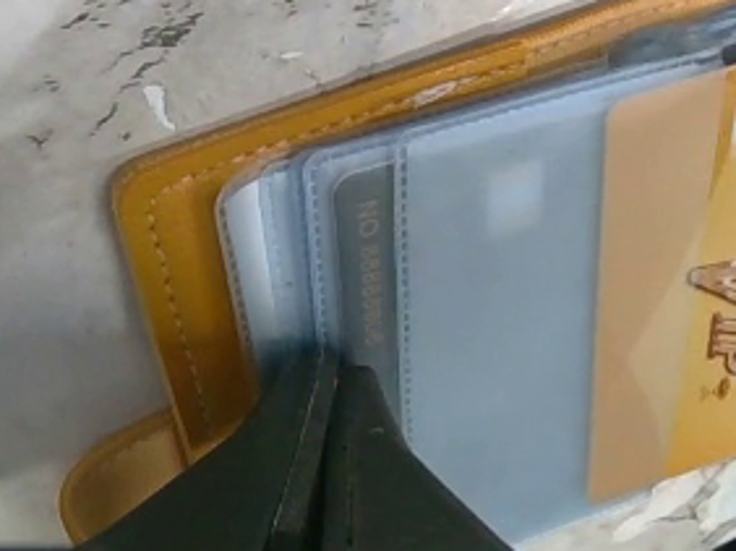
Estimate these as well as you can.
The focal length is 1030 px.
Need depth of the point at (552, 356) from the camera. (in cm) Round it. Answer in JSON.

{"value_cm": 16}

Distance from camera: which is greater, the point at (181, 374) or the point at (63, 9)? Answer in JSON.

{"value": "point at (181, 374)"}

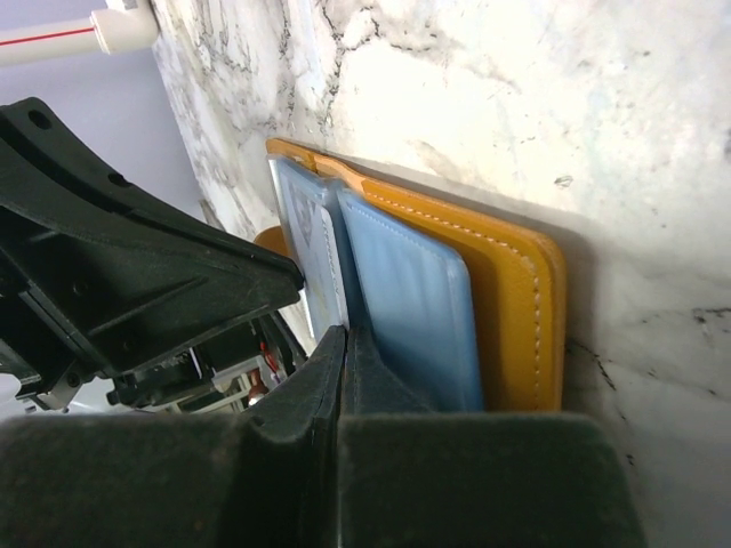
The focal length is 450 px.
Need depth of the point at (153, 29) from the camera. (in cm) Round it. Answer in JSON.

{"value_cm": 39}

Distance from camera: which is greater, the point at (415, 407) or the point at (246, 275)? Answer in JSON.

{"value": "point at (246, 275)"}

